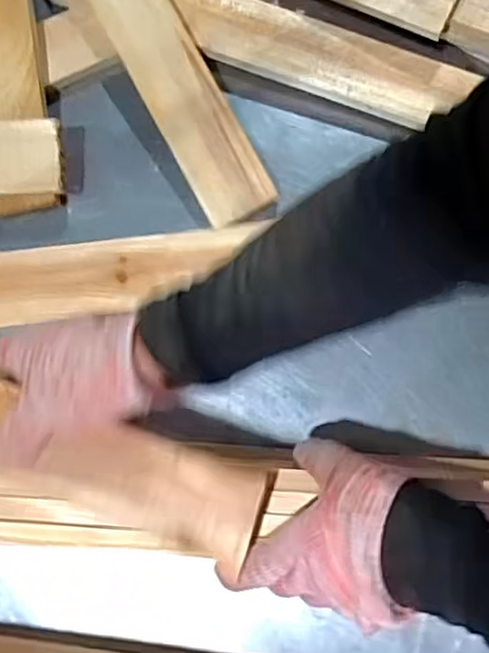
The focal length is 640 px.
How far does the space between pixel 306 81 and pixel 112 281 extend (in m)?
0.23

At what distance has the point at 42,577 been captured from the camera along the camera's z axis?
510 mm

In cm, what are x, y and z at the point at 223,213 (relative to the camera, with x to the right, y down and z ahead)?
(-1.6, -9.3, 51.4)

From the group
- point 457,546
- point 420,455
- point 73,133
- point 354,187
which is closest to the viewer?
point 354,187

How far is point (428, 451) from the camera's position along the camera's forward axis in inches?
19.37

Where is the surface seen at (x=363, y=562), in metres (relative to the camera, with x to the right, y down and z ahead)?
(0.067, 0.130, 0.377)

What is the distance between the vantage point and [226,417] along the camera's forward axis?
509mm

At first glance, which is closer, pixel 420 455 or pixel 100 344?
pixel 100 344

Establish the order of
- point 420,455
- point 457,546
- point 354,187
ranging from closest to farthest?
point 354,187 < point 457,546 < point 420,455

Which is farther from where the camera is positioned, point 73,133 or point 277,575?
point 73,133

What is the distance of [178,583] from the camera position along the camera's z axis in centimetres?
51.5

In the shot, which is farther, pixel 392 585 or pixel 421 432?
pixel 421 432

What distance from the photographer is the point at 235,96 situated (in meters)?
0.54

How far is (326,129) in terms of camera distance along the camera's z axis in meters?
0.53

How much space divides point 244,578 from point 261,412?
12.5cm

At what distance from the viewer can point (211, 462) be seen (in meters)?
0.41

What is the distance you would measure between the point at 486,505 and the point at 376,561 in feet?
0.33

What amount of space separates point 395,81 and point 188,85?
0.17 metres

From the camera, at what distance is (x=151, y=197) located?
537 mm

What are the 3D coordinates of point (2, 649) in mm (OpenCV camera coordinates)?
(-163, 215, 477)

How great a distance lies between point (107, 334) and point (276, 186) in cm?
20.3

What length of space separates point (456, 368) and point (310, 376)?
0.383ft
